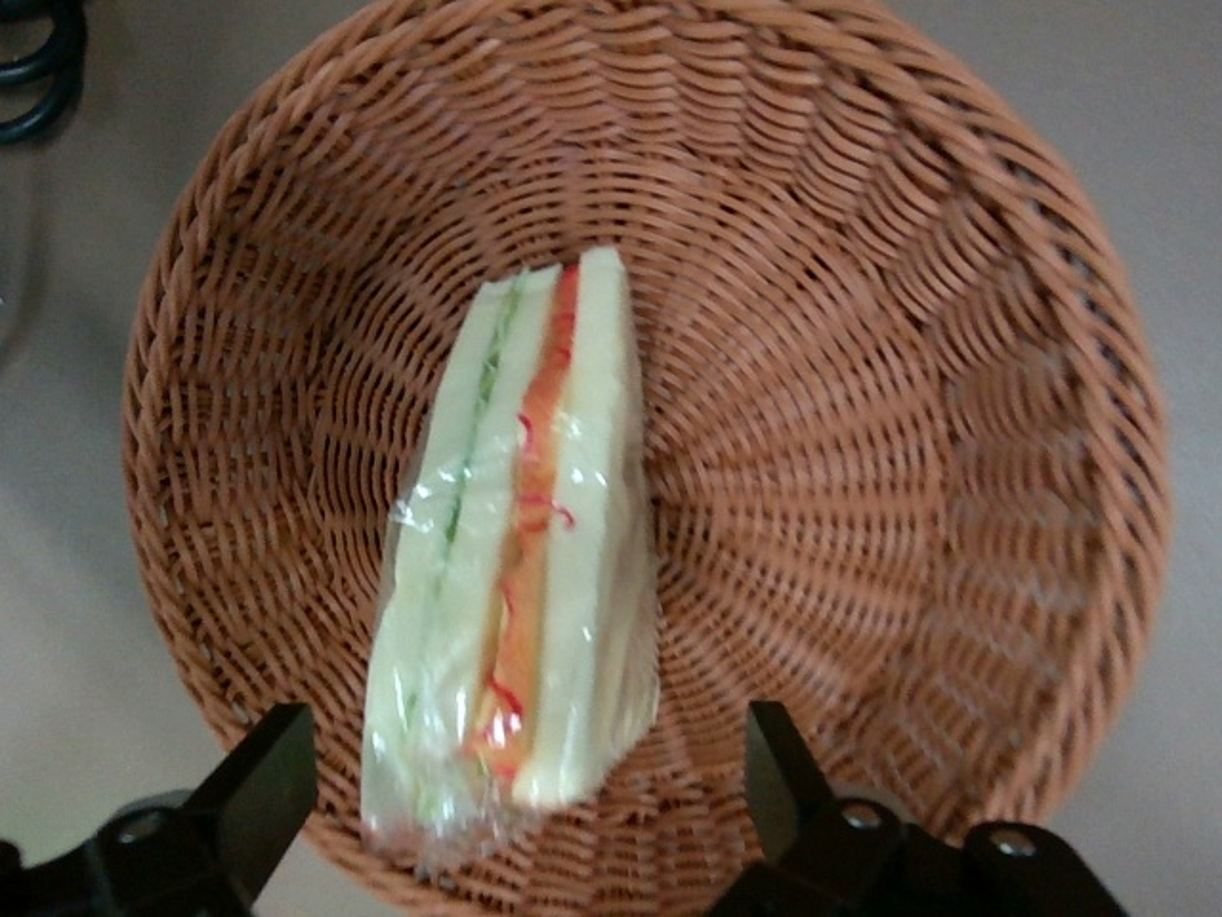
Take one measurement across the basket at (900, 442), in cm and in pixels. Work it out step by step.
True size: about 29.4 cm
Edges: (123, 458), (1165, 458)
Size in the image = 1165 - 123 = 1042 px
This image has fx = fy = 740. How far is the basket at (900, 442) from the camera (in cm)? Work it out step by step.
Distance from the camera = focal length * true size / size in the image = 740 * 29.4 / 1042 = 20.9 cm
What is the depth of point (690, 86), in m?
0.213
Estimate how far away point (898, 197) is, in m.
0.203
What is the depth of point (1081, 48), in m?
0.214
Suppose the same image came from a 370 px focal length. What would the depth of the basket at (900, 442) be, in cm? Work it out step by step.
Distance from the camera = focal length * true size / size in the image = 370 * 29.4 / 1042 = 10.4 cm
